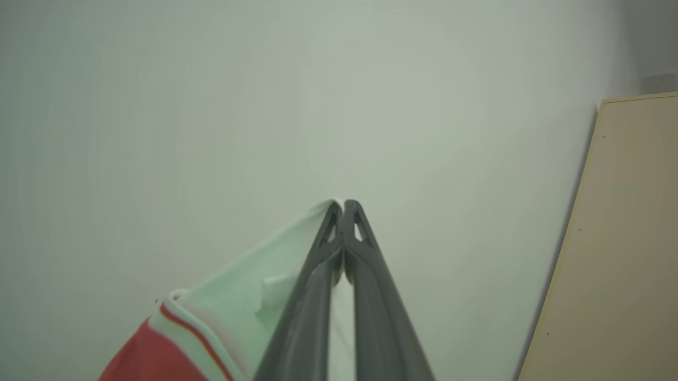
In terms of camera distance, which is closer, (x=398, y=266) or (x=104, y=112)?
(x=104, y=112)

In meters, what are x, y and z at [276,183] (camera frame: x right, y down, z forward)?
(-0.114, -0.034, 0.465)

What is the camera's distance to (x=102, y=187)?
362mm

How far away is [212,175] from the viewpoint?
429 millimetres

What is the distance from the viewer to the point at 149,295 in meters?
0.418

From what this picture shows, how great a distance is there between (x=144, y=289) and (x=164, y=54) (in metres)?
0.376

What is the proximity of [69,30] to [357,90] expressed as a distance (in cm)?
43.9

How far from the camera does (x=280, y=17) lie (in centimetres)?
42.3

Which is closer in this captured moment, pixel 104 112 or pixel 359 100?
pixel 104 112

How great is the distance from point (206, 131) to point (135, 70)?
0.124 meters

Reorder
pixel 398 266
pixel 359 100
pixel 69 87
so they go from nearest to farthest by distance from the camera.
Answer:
pixel 69 87
pixel 359 100
pixel 398 266

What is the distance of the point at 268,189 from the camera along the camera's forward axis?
461 mm

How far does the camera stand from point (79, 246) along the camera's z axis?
368mm

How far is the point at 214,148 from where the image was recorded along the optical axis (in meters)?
0.426

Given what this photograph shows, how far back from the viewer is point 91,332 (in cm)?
38.9

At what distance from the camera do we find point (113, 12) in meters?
0.339

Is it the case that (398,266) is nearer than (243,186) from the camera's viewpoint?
No

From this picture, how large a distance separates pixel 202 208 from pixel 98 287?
0.200 meters

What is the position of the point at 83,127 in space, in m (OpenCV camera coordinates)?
(-0.356, -0.105, 0.339)

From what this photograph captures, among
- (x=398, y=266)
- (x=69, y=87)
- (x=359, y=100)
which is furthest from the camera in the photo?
(x=398, y=266)

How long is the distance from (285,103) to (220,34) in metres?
0.141

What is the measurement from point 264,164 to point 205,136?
0.103 meters

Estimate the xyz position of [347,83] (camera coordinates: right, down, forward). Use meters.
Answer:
(0.016, -0.225, 0.483)
